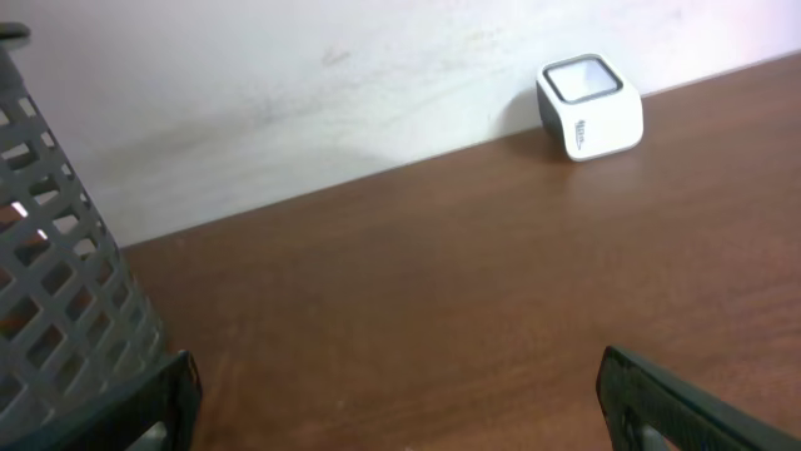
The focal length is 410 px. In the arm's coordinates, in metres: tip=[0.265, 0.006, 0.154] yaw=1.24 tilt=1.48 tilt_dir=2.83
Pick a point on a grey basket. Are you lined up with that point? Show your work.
Grey basket: pixel (81, 333)
Spot straight below the gripper: below the picture
Gap right in the picture: about -0.231 m
Gap up in the picture: about 0.122 m
Picture right, in the arm's axes = (cos(yaw), sin(yaw)) = (cos(1.24), sin(1.24)) = (0.325, 0.946)
Picture up, in the arm's axes = (-sin(yaw), cos(yaw)) = (-0.946, 0.325)
Move = gap right * picture right + gap up * picture up = -0.231 * (0.325, 0.946) + 0.122 * (-0.946, 0.325) = (-0.190, -0.179) m
Target = tip + move = (0.265, 0.006) + (-0.190, -0.179) = (0.075, -0.173) m
Length of the move = sqrt((-0.190)^2 + (-0.179)^2) = 0.261 m
Lined up (within 0.02 m)? 0.261 >= 0.02, so no
